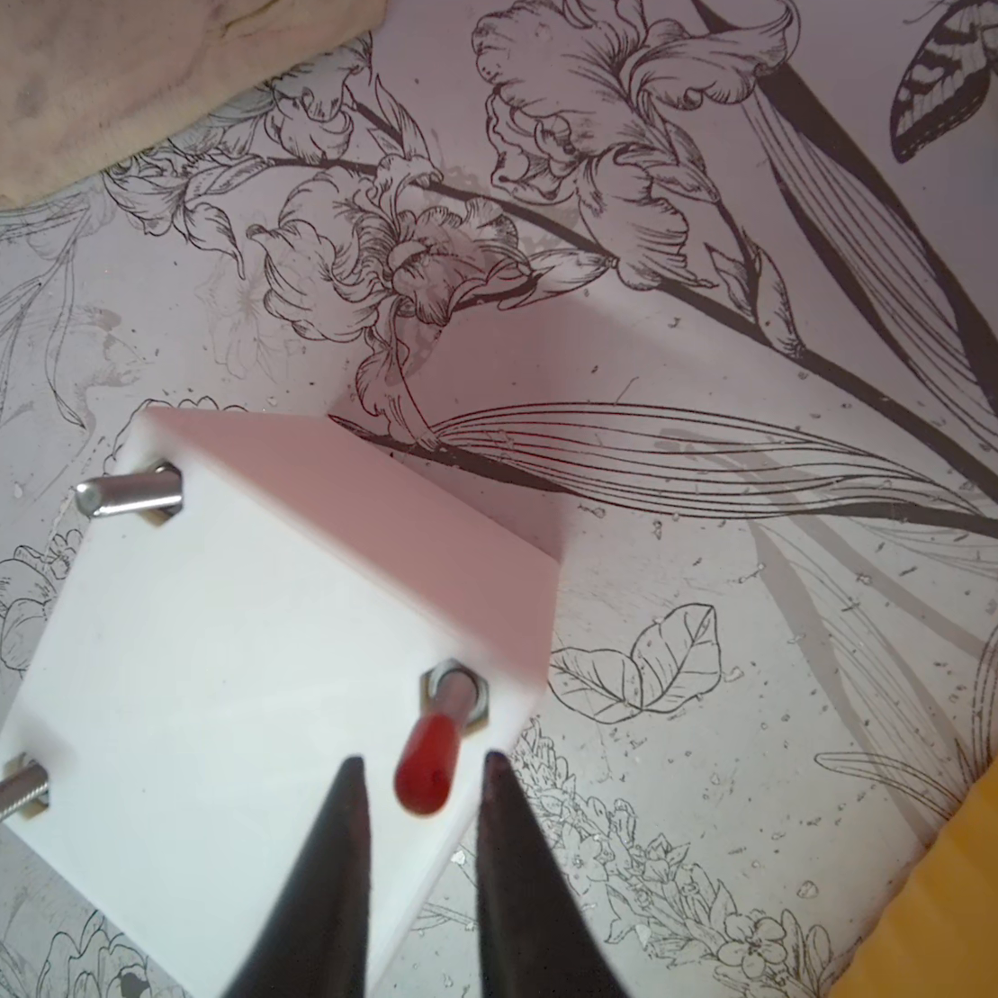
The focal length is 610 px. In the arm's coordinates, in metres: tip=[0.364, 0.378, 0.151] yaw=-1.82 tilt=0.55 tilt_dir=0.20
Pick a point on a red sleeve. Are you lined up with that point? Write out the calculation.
Red sleeve: at (425, 774)
Going straight down, the gripper lands at: (422, 794)
Error right in the picture: about 0.001 m
Error up in the picture: about 0.004 m
Picture right, in the arm's axes = (cos(yaw), sin(yaw)) = (cos(-1.82), sin(-1.82)) = (-0.247, -0.969)
Picture up, in the arm's axes = (-sin(yaw), cos(yaw)) = (0.969, -0.247)
Move = error right * picture right + error up * picture up = 0.001 * (-0.247, -0.969) + 0.004 * (0.969, -0.247) = (0.004, -0.002) m
Goal = tip + move = (0.364, 0.378) + (0.004, -0.002) = (0.368, 0.376) m
Distance to move = sqrt(0.004^2 + (-0.002)^2) = 0.004 m
Lined up (within 0.02 m)? 0.004 < 0.02, so yes
